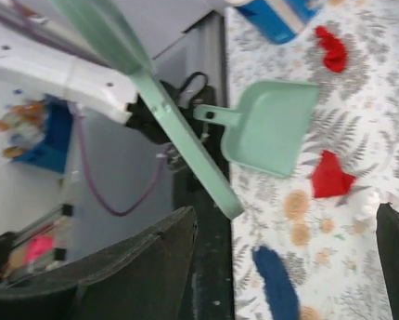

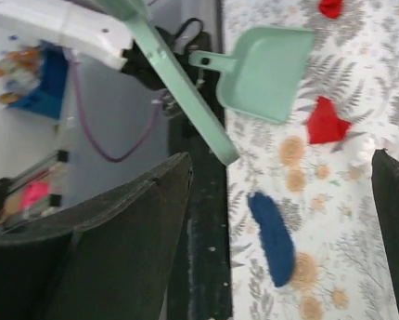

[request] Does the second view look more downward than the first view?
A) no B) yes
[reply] B)
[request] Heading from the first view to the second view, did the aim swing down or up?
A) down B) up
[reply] A)
